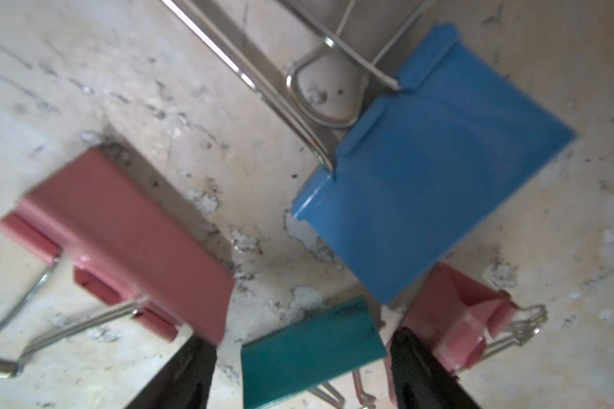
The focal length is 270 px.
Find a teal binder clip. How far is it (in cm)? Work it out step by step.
Pixel: (292, 361)
Edge pixels: (243, 406), (384, 347)
Size in the image = √((384 − 243)² + (406 − 347)²) = 153 px
True size ≈ 4.9 cm
Depth = focal length × true size / size in the image = 270 × 4.9 / 153 = 8.6 cm
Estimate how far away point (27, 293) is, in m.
0.074
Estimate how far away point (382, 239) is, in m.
0.062
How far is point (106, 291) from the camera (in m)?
0.069
